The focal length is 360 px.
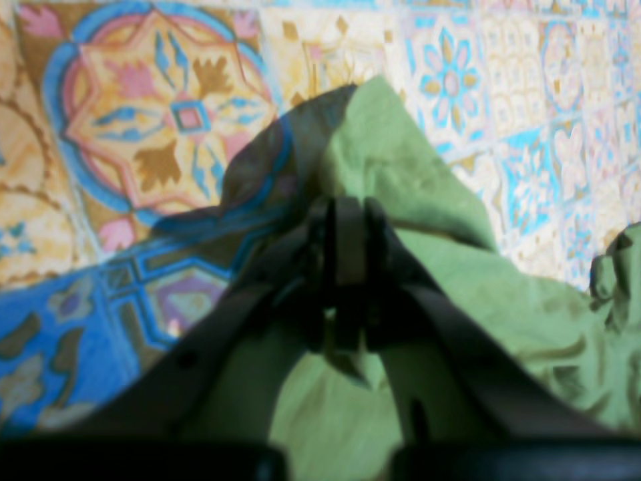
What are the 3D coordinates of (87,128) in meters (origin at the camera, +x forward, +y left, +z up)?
(0.130, 0.079, 0.038)

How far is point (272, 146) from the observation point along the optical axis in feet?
0.55

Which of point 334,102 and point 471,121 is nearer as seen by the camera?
point 334,102

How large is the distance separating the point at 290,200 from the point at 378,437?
0.426 ft

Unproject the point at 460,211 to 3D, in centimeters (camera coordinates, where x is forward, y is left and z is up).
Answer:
(20.7, -8.2, 1.7)

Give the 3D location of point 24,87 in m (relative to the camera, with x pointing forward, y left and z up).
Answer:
(0.121, 0.094, 0.048)

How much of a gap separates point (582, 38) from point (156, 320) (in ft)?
1.49

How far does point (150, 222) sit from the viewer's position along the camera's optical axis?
0.14 meters

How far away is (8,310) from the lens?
4.65 inches

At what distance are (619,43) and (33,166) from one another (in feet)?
1.88

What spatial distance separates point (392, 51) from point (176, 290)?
17.3cm

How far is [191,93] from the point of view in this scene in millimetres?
148

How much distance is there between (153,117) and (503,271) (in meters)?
0.22

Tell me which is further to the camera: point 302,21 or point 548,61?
point 548,61

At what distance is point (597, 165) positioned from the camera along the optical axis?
0.37 m

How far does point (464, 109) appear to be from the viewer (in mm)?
245

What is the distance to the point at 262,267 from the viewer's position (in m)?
0.09

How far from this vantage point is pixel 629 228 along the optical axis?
0.42 metres

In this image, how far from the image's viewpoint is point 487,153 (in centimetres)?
25.9

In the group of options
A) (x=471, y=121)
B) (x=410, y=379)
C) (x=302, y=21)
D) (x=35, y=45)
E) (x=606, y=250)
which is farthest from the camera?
(x=606, y=250)

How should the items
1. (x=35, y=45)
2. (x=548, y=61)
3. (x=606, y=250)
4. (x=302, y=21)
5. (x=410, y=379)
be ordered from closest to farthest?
1. (x=410, y=379)
2. (x=35, y=45)
3. (x=302, y=21)
4. (x=548, y=61)
5. (x=606, y=250)

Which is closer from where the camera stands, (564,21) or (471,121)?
(471,121)

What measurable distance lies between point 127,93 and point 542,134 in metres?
0.32
